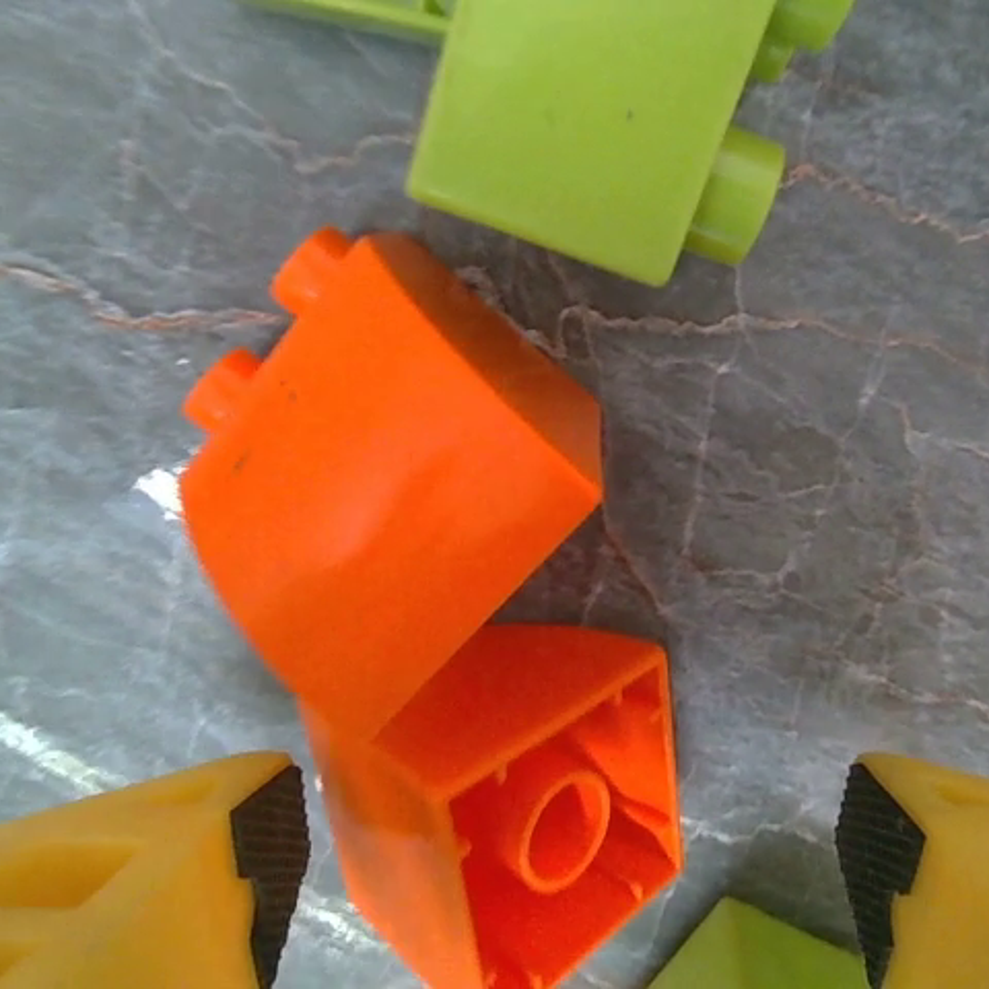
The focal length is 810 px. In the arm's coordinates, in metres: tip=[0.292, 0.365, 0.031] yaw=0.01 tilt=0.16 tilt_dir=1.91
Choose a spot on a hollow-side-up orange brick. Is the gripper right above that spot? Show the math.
Hollow-side-up orange brick: pixel (540, 825)
Spot straight below the gripper: (572, 790)
Error right in the image ~ -0.003 m
Error up in the image ~ 0.000 m
Image right, in the arm's axes = (cos(yaw), sin(yaw)) = (cos(0.01), sin(0.01)) = (1.000, 0.010)
Image up, in the arm's axes = (-sin(yaw), cos(yaw)) = (-0.010, 1.000)
Move = error right * image right + error up * image up = -0.003 * (1.000, 0.010) + 0.000 * (-0.010, 1.000) = (-0.003, 0.000) m
Goal = tip + move = (0.292, 0.365) + (-0.003, 0.000) = (0.289, 0.365) m
Length of the move = sqrt((-0.003)**2 + 0.000**2) = 0.003 m
Lined up (within 0.02 m)? 0.003 < 0.02, so yes
